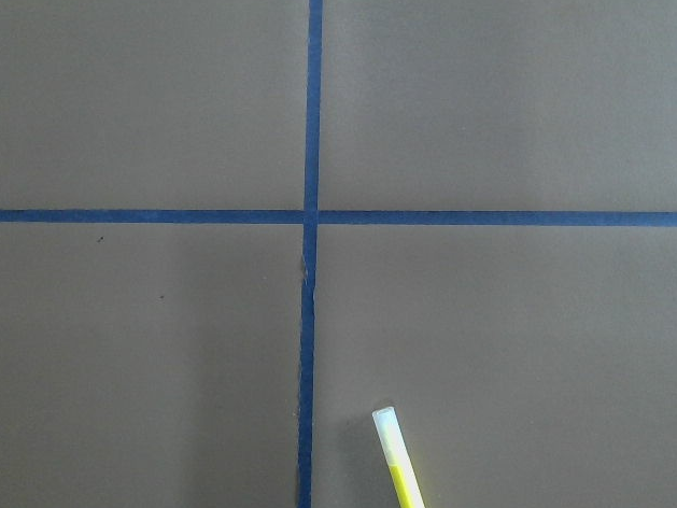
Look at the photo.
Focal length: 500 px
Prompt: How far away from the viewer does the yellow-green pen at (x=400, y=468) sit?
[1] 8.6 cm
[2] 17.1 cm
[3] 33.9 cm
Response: [3] 33.9 cm

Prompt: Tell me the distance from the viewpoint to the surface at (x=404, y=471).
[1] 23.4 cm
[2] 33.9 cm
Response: [2] 33.9 cm

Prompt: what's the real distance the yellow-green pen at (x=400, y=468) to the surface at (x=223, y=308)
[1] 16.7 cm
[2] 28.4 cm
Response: [1] 16.7 cm

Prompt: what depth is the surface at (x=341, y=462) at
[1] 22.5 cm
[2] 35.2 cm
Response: [2] 35.2 cm

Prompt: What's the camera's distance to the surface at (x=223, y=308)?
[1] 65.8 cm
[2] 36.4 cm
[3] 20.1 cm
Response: [2] 36.4 cm

